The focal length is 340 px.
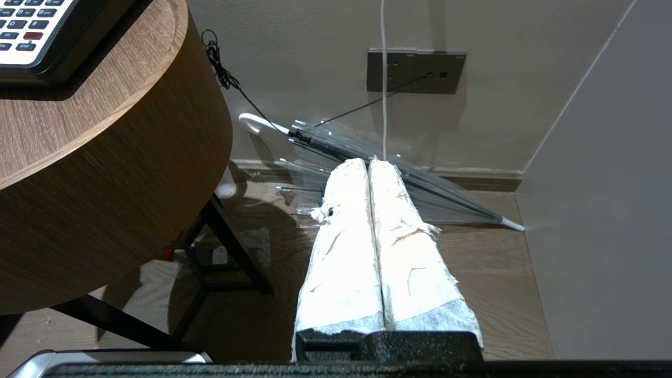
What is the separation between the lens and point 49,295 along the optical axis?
318mm

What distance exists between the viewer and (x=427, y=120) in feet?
2.447

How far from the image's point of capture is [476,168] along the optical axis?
87.4cm

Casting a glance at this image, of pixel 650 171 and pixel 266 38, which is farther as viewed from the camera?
pixel 266 38

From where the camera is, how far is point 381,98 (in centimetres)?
70.0

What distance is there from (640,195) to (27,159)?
2.268ft

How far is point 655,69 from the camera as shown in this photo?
1.496 ft

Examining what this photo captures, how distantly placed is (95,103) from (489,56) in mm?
594

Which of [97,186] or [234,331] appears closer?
[97,186]

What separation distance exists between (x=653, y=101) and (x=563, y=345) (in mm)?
465

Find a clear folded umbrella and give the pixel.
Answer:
[436, 191]

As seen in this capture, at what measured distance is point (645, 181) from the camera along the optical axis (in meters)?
0.461

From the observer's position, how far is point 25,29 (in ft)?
0.927

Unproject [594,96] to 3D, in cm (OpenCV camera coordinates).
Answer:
(44.7, -16.5, 58.5)

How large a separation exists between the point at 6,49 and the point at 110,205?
14.9cm

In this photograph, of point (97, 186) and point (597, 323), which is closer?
point (97, 186)

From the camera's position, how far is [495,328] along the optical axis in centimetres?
72.0

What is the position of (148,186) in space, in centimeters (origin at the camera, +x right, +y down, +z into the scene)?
(-17.4, -0.4, 30.8)
